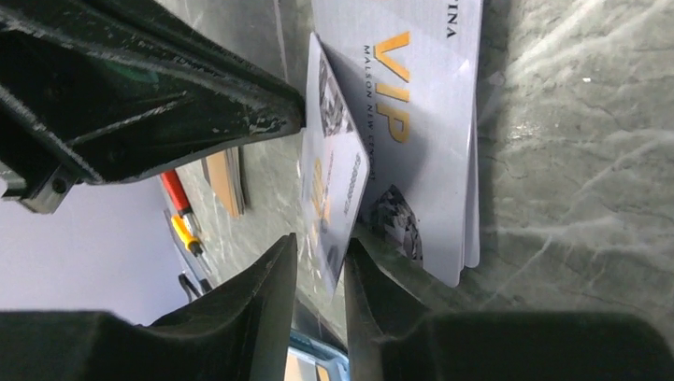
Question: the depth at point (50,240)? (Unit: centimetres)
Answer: 63.4 centimetres.

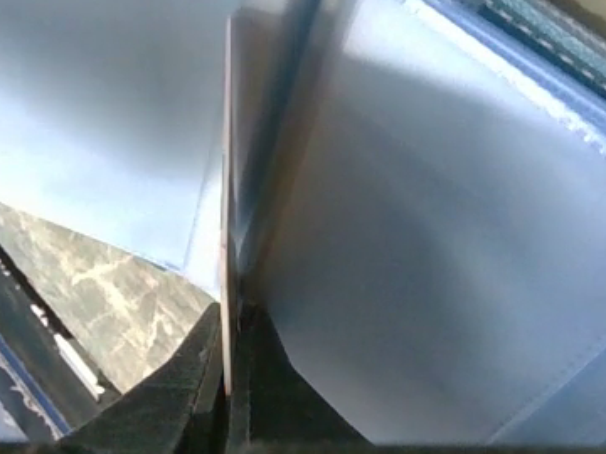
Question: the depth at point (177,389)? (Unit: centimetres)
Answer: 9.5 centimetres.

